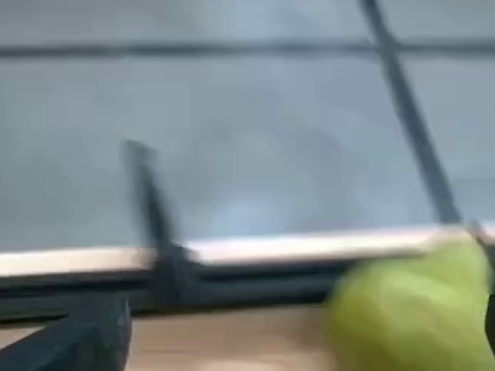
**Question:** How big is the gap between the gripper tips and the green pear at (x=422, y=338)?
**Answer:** ~9.9 centimetres.

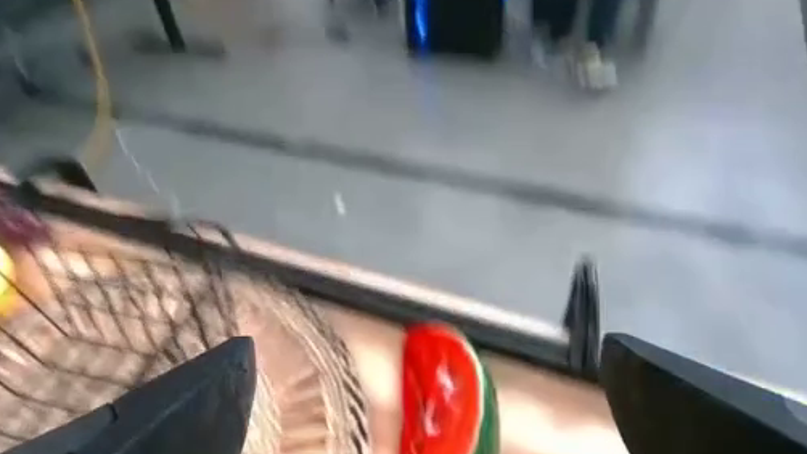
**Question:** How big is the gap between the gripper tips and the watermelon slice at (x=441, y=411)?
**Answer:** ~23.2 centimetres.

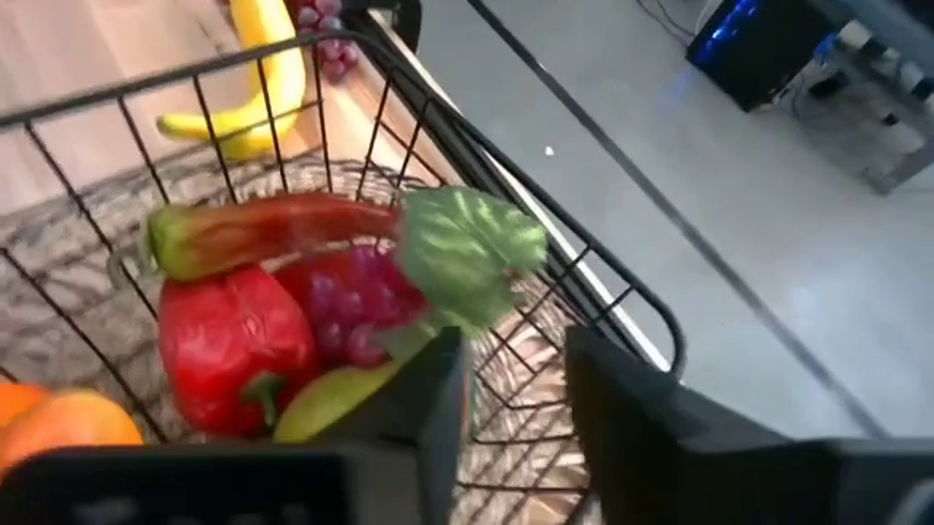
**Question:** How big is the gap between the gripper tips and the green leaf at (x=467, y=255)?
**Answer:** ~3.7 centimetres.

